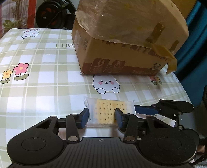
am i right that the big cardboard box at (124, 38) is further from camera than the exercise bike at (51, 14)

No.

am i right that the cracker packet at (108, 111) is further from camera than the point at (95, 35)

Yes.

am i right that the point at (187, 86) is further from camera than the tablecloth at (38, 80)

Yes.

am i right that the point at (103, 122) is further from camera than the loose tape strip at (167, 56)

No.

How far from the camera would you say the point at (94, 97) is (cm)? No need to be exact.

20 cm.

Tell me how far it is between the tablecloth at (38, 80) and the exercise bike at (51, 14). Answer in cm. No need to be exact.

114 cm.

